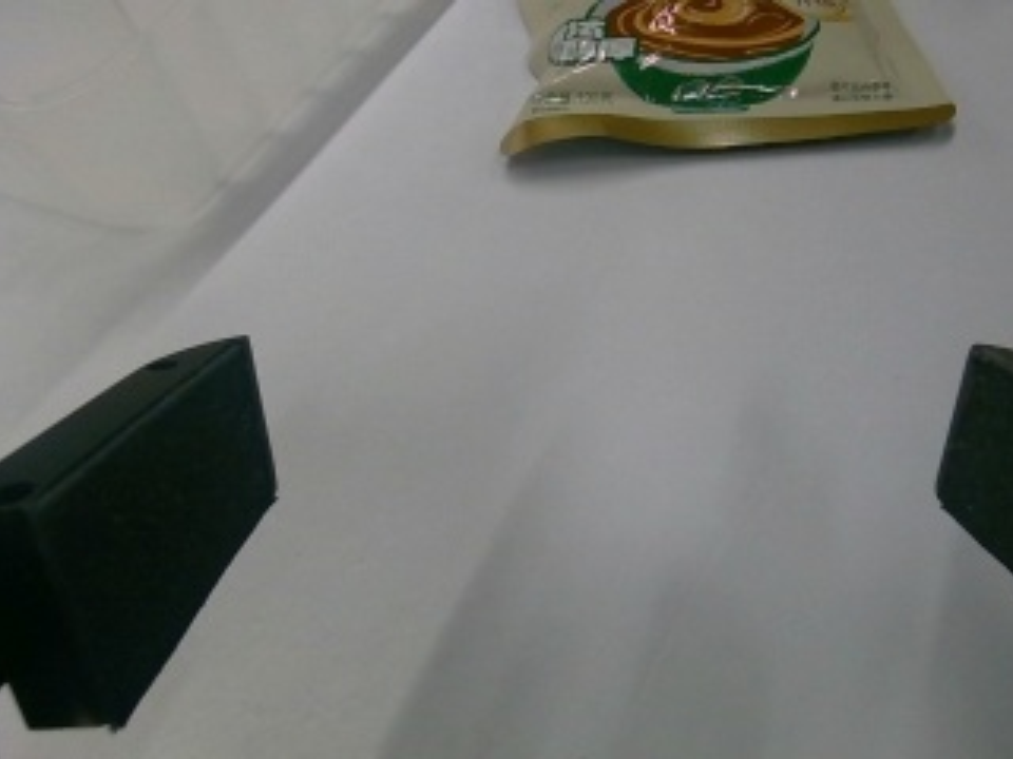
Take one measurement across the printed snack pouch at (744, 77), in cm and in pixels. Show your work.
Actual span ~ 11.6 cm
Edge pixels: (536, 77), (935, 77)
Span in pixels = 935 - 536 = 399 px
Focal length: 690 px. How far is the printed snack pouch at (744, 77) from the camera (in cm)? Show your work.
Distance = focal length * actual span / span in pixels = 690 * 11.6 / 399 = 20.1 cm
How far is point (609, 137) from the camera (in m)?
0.209
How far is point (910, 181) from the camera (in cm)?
18.3
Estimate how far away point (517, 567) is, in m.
0.138
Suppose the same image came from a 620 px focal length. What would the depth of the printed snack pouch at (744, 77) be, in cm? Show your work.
Distance = focal length * actual span / span in pixels = 620 * 11.6 / 399 = 18.0 cm
